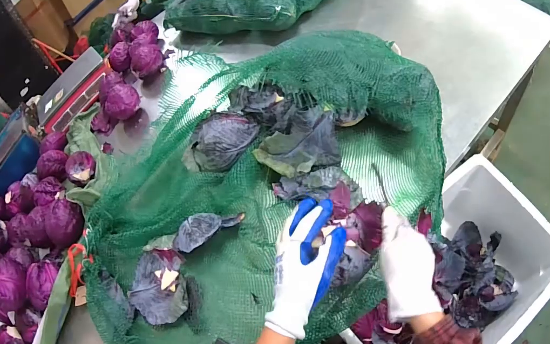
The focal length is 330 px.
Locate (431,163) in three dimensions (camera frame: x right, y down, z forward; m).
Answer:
(0.266, -0.019, 0.525)

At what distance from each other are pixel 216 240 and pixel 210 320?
0.152 m

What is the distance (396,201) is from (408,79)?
218 mm

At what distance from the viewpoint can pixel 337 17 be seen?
93.1 centimetres

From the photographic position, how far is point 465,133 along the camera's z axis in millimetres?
583

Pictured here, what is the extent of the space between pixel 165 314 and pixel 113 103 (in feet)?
1.946

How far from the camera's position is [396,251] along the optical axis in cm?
38.2

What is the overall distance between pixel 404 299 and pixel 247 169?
33.9cm

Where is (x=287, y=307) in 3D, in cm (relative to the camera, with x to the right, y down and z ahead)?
(1.0, 16.4, 38.0)

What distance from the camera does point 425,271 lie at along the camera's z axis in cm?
37.8

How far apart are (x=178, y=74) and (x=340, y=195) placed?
718 millimetres

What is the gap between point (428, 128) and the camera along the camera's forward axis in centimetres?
51.6

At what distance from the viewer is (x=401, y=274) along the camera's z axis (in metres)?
0.365

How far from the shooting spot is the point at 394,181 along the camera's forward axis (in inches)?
22.45

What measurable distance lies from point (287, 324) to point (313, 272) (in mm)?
72

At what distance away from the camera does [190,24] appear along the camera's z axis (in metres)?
0.997

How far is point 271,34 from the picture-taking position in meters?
0.940

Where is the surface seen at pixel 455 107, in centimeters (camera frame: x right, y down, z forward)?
(37.3, -14.8, 62.4)
